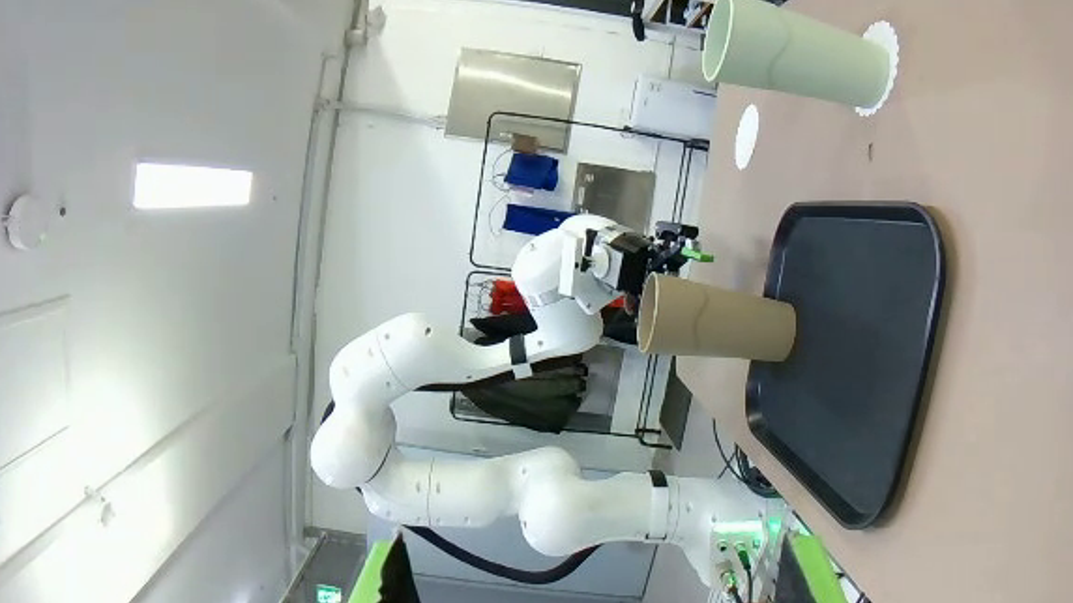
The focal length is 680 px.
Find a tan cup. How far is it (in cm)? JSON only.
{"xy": [690, 319], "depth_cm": 66.9}
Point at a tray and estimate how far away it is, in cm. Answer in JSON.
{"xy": [860, 268], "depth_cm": 56.7}
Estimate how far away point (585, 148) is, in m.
4.214
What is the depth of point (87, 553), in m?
2.138
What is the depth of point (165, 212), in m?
2.557
